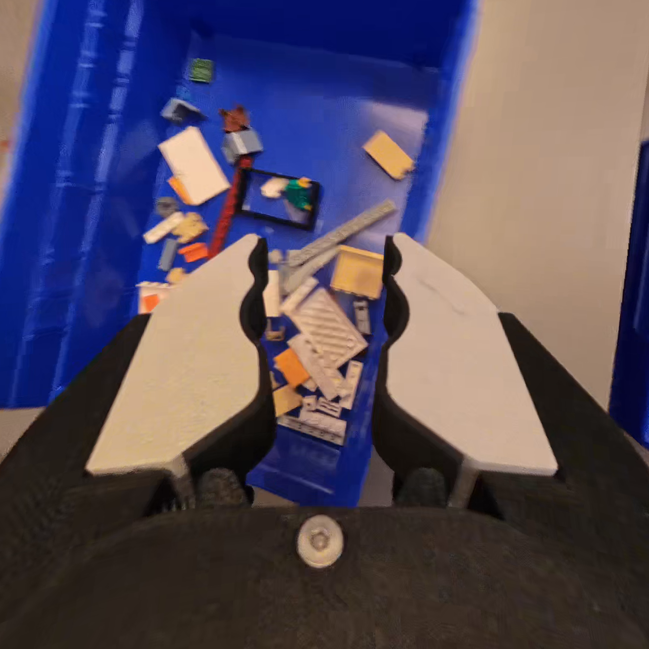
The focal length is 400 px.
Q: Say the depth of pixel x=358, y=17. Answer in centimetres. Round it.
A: 21
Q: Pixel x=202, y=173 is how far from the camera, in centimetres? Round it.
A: 28
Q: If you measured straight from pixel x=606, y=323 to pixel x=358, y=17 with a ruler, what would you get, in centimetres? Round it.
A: 24
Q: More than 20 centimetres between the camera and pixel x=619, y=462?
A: no
